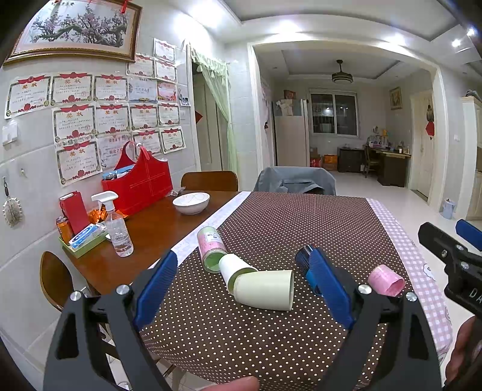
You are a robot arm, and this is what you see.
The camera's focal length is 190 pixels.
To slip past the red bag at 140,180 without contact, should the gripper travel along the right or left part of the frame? Right
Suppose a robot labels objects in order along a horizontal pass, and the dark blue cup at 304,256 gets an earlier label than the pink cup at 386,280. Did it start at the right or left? Left
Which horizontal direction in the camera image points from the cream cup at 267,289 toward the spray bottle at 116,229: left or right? Left
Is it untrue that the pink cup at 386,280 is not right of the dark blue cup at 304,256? Yes
